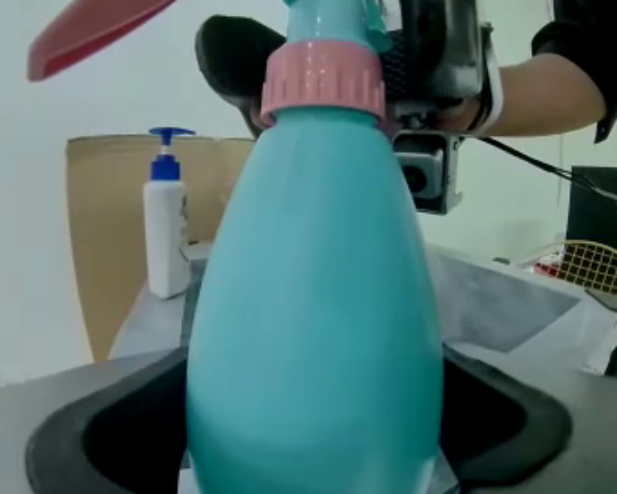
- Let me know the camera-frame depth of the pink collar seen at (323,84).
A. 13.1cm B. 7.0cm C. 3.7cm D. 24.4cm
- B. 7.0cm
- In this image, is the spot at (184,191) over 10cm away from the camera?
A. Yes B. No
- A. Yes
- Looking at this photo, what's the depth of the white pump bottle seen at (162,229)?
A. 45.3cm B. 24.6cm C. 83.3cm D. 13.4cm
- B. 24.6cm
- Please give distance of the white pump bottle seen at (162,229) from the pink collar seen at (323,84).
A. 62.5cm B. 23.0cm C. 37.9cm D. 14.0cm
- B. 23.0cm
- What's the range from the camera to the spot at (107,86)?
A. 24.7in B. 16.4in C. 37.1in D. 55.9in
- B. 16.4in
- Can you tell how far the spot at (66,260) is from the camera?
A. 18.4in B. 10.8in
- A. 18.4in
